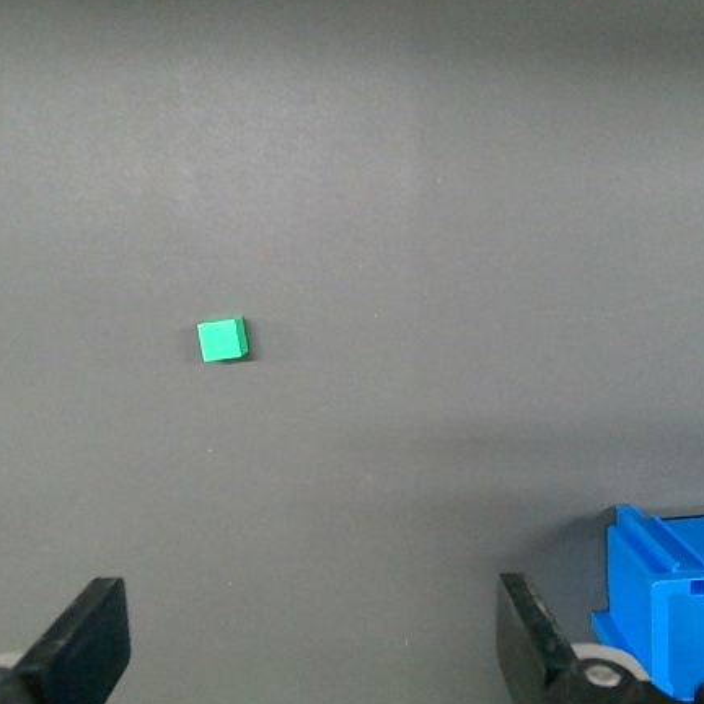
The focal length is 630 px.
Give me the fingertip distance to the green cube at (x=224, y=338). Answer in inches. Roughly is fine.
approximately 17 inches

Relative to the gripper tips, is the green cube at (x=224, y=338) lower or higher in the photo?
higher

